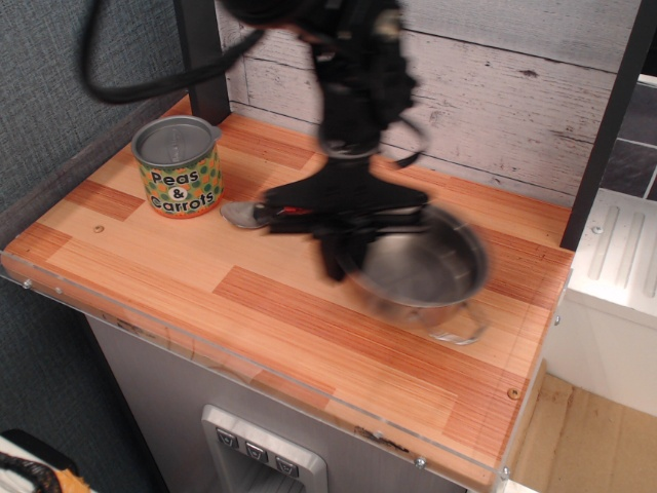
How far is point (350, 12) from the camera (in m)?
0.259
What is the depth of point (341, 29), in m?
0.259
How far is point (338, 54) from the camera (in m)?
0.289
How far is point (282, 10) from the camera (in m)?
0.221
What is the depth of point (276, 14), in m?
0.223
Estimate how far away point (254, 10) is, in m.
0.221
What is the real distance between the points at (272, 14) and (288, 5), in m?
0.007
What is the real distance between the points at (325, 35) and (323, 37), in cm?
0.1
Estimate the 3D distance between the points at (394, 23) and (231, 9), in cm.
9.3
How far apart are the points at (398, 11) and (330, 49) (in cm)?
4.1
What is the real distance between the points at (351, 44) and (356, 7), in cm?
1.5
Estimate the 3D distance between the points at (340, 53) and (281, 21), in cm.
5.6
